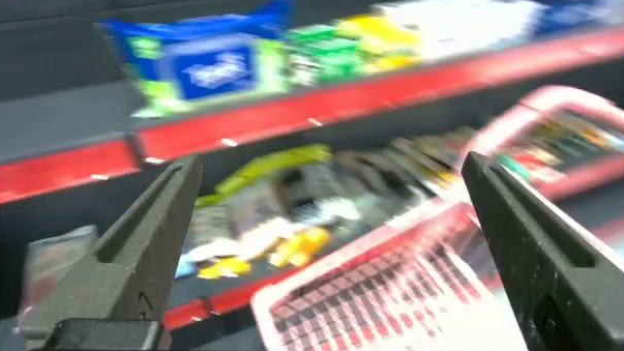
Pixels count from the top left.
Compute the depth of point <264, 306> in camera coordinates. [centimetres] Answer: About 45.7 cm
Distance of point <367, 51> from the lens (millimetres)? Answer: About 488 mm
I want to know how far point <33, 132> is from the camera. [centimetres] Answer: About 39.2 cm
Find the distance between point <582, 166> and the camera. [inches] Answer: About 34.3 in
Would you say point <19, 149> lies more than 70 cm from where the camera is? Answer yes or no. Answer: No
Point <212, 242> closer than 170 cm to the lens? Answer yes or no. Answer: Yes
